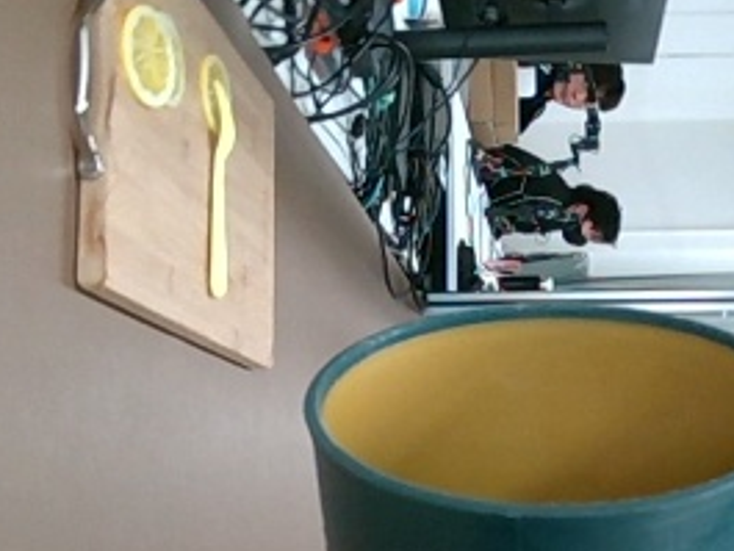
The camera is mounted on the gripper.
what is distance of pixel 488,441 to the camera
Give it in inches. -> Looks like 7.9 inches.
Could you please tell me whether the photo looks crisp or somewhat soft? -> The photo looks somewhat soft and slightly blurry.
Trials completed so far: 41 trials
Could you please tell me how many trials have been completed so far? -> So far, 41 trials have been completed.
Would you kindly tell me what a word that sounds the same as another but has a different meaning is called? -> Such a word is called a homophone.
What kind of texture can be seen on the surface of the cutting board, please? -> A light wood grain
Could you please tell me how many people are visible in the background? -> Two people
